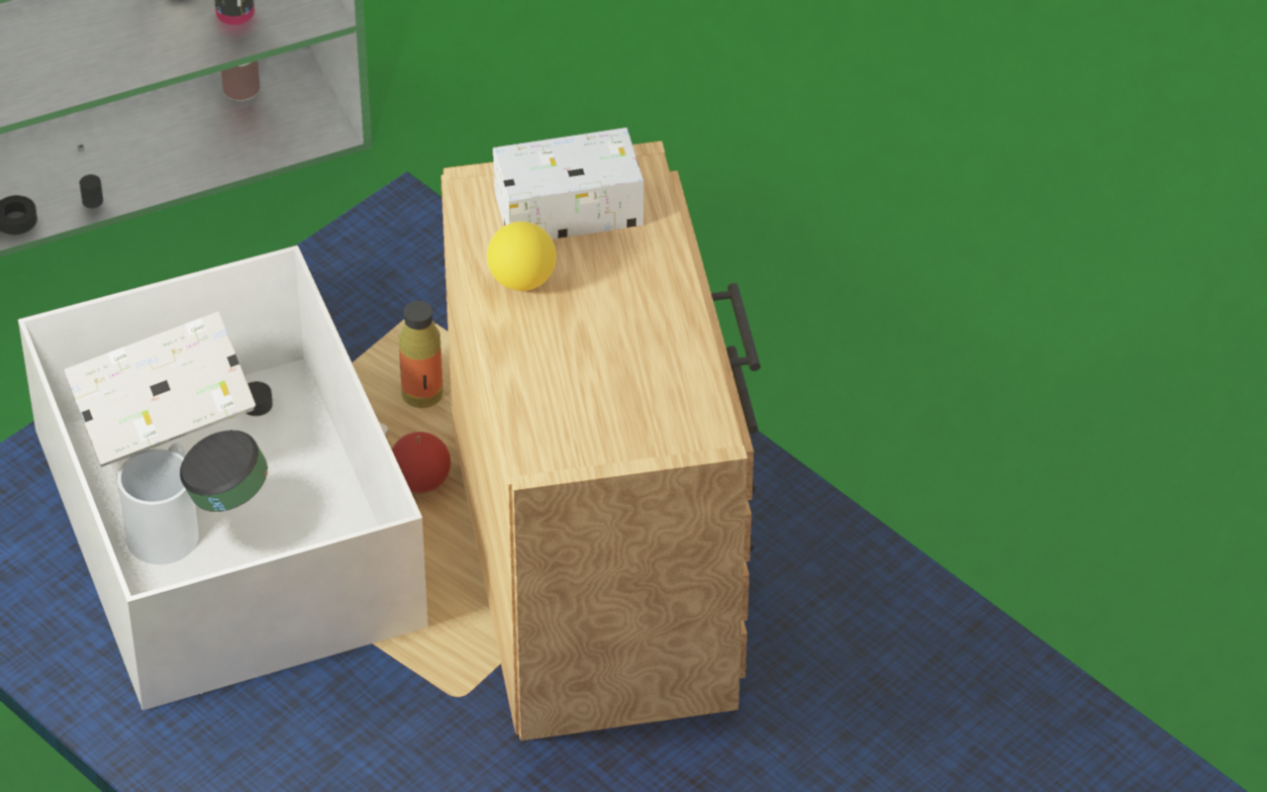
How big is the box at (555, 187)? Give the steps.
Physical size ≈ 14.3 cm
Edge pixels: (495, 197), (641, 175)
Size in pixels = sqrt((641 - 495)^2 + (197 - 175)^2) = 148 px
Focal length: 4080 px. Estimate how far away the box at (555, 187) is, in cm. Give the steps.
Depth = focal length * physical size / size in pixels = 4080 * 14.3 / 148 = 394.2 cm
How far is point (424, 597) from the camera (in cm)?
409.4
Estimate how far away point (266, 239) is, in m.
5.627
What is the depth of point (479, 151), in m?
5.744
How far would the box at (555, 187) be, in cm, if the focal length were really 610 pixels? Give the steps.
Depth = focal length * physical size / size in pixels = 610 * 14.3 / 148 = 58.9 cm
